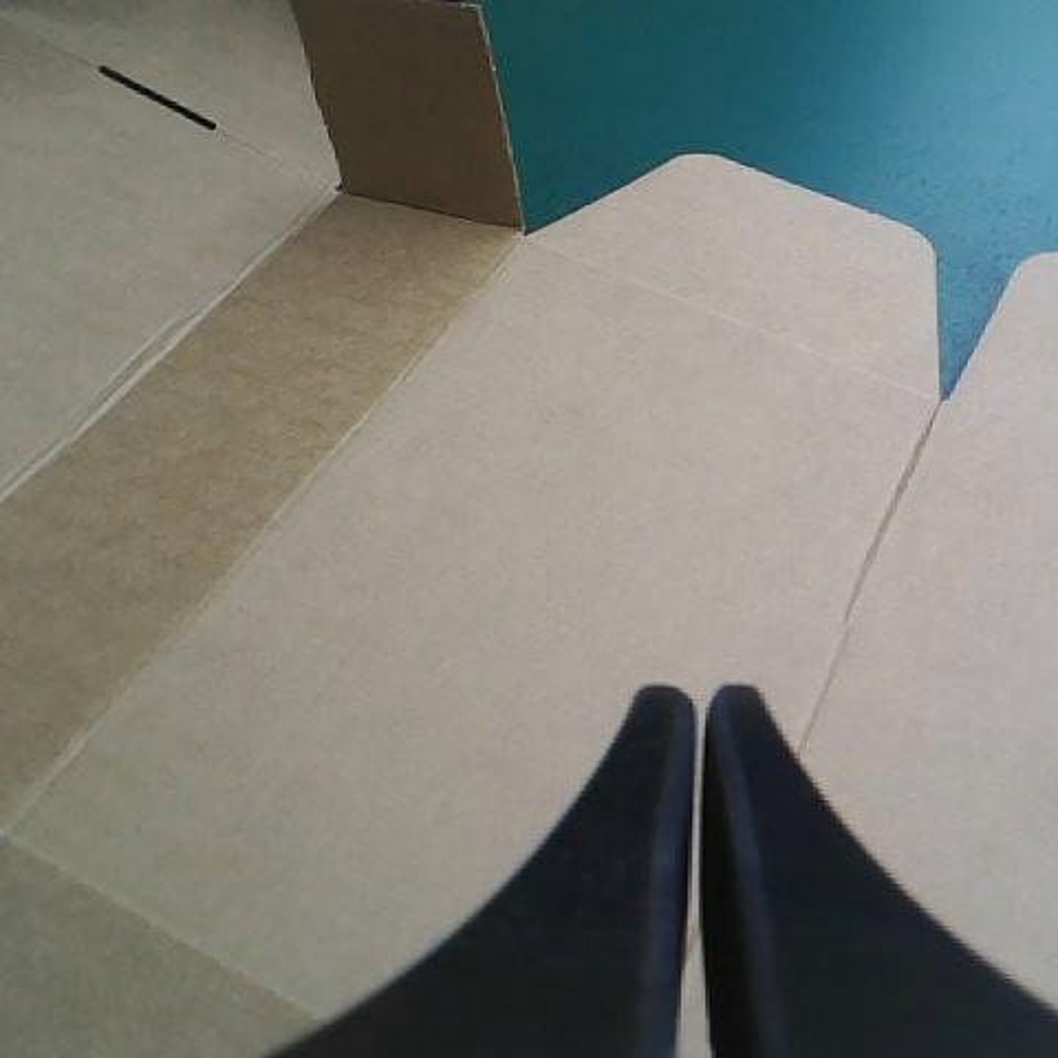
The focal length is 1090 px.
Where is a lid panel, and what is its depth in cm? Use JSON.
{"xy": [580, 574], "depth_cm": 35.1}
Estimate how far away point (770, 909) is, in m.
0.077
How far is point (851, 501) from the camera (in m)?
0.376
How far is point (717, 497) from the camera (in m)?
0.372
